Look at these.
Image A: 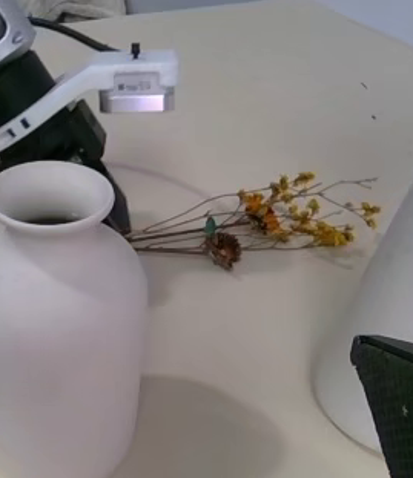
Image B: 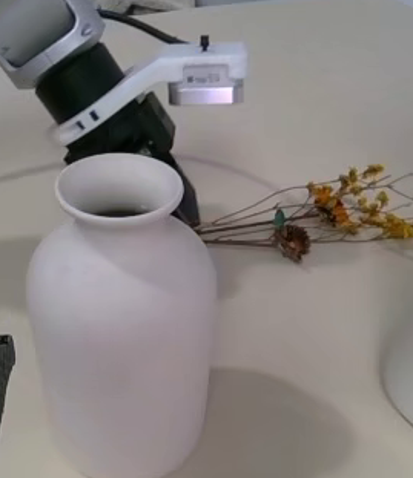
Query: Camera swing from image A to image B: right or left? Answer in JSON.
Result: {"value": "left"}
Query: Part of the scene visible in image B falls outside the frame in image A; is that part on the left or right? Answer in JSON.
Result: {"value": "left"}
